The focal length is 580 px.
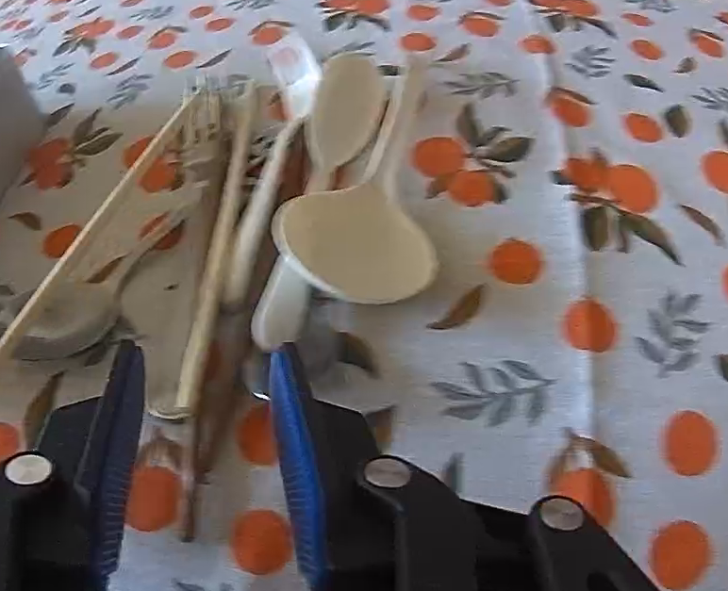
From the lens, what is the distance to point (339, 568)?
0.071m

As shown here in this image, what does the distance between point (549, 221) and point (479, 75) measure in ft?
0.333

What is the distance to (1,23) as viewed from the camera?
0.417 metres

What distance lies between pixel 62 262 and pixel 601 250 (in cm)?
20.9

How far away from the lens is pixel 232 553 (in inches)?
5.90

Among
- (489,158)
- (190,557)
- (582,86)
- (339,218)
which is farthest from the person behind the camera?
(582,86)

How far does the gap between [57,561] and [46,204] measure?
0.233 meters

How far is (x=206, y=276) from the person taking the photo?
0.208 m

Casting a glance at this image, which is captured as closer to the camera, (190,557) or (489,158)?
(190,557)

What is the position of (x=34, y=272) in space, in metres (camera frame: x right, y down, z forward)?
(-0.139, -0.007, 0.219)

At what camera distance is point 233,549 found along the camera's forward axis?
15.1 centimetres

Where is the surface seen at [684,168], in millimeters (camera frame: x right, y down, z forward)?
(146, -49, 226)

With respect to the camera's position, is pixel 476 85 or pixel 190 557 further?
pixel 476 85

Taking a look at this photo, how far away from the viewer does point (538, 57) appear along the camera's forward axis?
0.284 meters

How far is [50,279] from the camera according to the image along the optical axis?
0.200 metres

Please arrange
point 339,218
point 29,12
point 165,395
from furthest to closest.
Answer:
point 29,12
point 339,218
point 165,395

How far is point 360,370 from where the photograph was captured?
184 millimetres

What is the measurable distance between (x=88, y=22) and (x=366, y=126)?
28.1 cm

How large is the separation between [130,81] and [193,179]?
4.49 inches

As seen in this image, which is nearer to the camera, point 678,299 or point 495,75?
point 678,299

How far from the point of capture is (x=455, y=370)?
0.182 metres

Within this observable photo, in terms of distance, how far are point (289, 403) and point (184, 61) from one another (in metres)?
0.276

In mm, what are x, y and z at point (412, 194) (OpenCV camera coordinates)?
(20, -39, 230)
